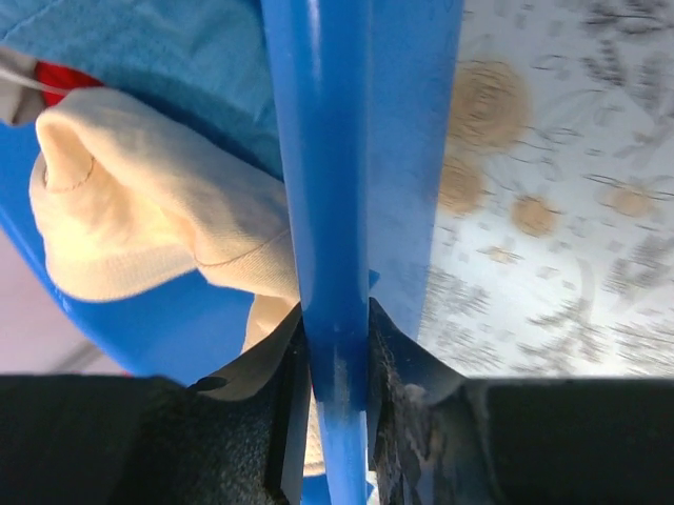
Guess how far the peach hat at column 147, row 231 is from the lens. 8.2 inches.
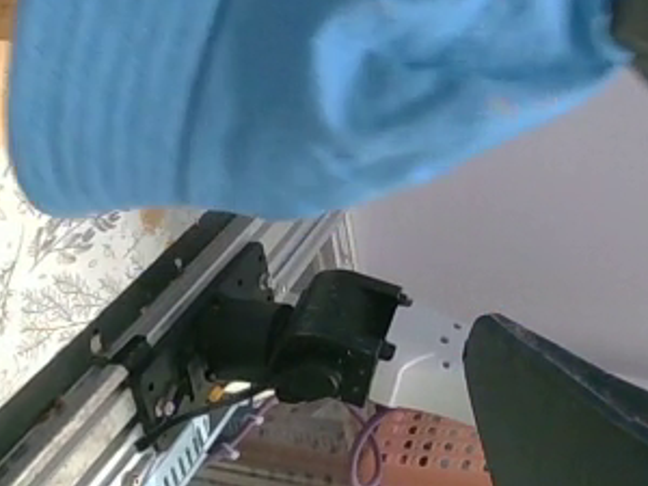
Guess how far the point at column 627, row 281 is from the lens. 34.6 inches.
